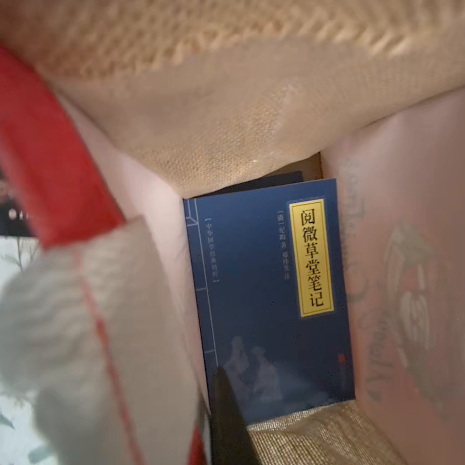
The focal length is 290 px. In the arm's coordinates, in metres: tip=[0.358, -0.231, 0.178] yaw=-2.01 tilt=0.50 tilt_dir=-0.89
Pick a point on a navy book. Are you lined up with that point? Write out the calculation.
Navy book: pixel (263, 235)
Going straight down, the gripper lands at: (159, 278)
Offset right in the image ≈ 0.059 m
Offset up in the image ≈ 0.040 m
Image right, in the arm's axes = (cos(yaw), sin(yaw)) = (cos(-2.01), sin(-2.01)) = (-0.425, -0.905)
Image up, in the arm's axes = (-sin(yaw), cos(yaw)) = (0.905, -0.425)
Move = offset right * image right + offset up * image up = 0.059 * (-0.425, -0.905) + 0.040 * (0.905, -0.425) = (0.011, -0.070) m
New position = tip + move = (0.358, -0.231) + (0.011, -0.070) = (0.369, -0.301) m
Length of the move = sqrt(0.011^2 + (-0.070)^2) = 0.071 m
Lined up (within 0.02 m)? 0.071 >= 0.02, so no
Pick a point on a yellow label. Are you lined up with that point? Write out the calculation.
Yellow label: pixel (308, 223)
Going straight down, the gripper lands at: (159, 278)
Offset right in the image ≈ 0.087 m
Offset up in the image ≈ 0.047 m
Image right, in the arm's axes = (cos(yaw), sin(yaw)) = (cos(-2.01), sin(-2.01)) = (-0.425, -0.905)
Image up, in the arm's axes = (-sin(yaw), cos(yaw)) = (0.905, -0.425)
Move = offset right * image right + offset up * image up = 0.087 * (-0.425, -0.905) + 0.047 * (0.905, -0.425) = (0.006, -0.099) m
New position = tip + move = (0.358, -0.231) + (0.006, -0.099) = (0.364, -0.330) m
Length of the move = sqrt(0.006^2 + (-0.099)^2) = 0.099 m
Lined up (within 0.02 m)? 0.099 >= 0.02, so no
